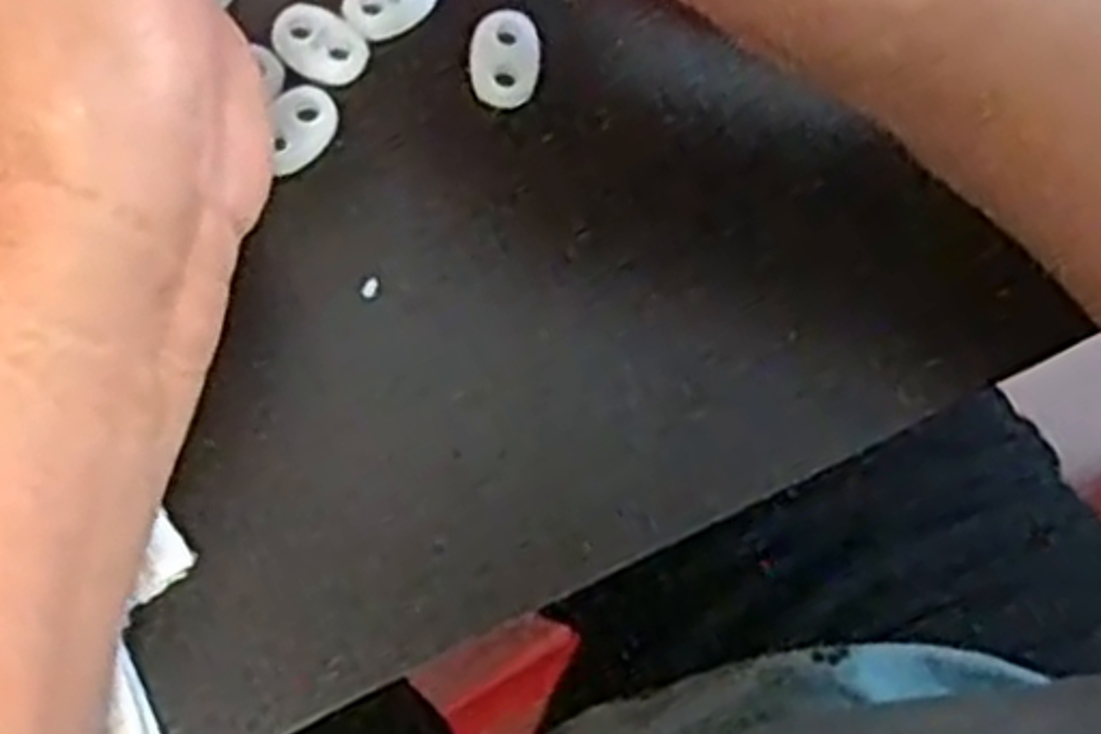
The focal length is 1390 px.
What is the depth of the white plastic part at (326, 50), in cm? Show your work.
Opposite edges: (276, 17), (362, 74)
Actual span ≈ 2.3 cm
Span in the image = √((362 - 276)² + (74 - 17)²) = 103 px
Depth = focal length · actual span / span in the image = 1390 · 2.3 / 103 = 31.0 cm
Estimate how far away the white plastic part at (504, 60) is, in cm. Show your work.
Opposite edges: (504, 9), (504, 111)
Actual span ≈ 2.3 cm
Span in the image = 111 - 9 = 102 px
Depth = focal length · actual span / span in the image = 1390 · 2.3 / 102 = 31.3 cm
